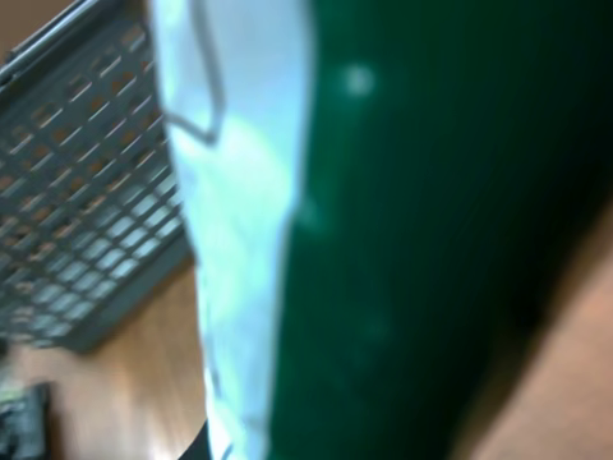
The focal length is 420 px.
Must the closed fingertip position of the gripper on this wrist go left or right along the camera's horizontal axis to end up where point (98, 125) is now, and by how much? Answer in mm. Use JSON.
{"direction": "left", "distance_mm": 194}

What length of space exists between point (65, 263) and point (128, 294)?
0.09 metres

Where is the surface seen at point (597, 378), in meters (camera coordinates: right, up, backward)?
(0.169, -0.087, -0.256)

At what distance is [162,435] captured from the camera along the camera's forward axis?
0.36 m

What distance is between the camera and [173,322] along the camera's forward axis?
45.5 centimetres

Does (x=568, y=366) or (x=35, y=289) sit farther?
(x=35, y=289)

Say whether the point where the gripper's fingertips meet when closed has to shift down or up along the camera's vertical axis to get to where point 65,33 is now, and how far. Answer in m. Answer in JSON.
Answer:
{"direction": "up", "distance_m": 0.201}

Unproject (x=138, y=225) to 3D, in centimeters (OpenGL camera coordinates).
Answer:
(-19.4, 0.5, -46.2)

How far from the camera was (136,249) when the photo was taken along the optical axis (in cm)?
47.6

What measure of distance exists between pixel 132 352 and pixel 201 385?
12.4 centimetres

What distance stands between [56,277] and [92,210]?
8.9cm

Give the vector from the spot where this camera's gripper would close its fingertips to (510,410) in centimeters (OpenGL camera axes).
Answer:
(13.2, -7.6, -16.9)

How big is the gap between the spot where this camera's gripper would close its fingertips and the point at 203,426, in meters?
0.30

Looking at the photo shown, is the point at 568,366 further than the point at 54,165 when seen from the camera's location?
No

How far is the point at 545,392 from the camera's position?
262 mm

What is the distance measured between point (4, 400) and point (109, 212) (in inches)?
10.34

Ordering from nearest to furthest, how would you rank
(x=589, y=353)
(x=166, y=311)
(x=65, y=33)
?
(x=589, y=353), (x=65, y=33), (x=166, y=311)

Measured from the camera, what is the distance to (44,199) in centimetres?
38.7

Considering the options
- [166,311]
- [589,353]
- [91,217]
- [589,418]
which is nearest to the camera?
[589,418]

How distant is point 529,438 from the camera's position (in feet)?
0.82

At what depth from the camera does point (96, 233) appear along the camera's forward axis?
43.7cm

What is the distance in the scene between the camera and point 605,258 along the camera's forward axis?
0.977ft

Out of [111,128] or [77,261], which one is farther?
[77,261]

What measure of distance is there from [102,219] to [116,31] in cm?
19.0

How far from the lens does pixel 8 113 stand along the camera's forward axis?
33.3 centimetres

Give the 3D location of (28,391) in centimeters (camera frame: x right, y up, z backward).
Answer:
(-32.3, -18.8, -45.3)

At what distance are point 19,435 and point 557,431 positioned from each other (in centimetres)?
48.4
